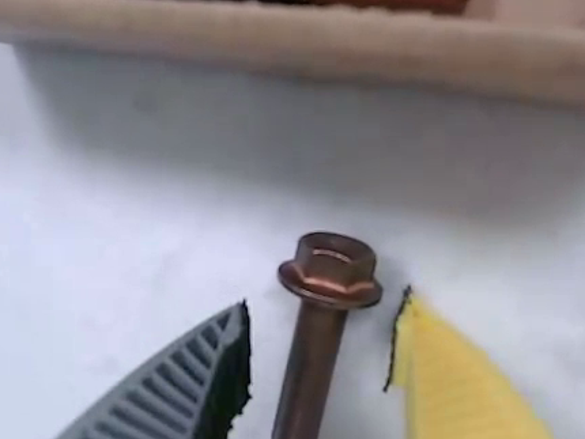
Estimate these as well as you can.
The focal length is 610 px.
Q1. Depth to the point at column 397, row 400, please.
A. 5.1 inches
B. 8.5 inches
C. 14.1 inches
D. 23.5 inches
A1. A

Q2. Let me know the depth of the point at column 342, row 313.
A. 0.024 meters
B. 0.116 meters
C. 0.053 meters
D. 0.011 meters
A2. B

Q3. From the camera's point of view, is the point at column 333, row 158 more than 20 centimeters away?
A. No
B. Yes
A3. A

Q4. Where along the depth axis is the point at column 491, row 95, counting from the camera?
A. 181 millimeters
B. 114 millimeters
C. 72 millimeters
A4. B

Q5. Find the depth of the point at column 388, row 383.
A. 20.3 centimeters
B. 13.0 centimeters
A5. B

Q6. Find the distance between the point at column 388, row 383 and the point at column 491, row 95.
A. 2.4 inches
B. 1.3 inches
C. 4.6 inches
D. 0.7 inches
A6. A

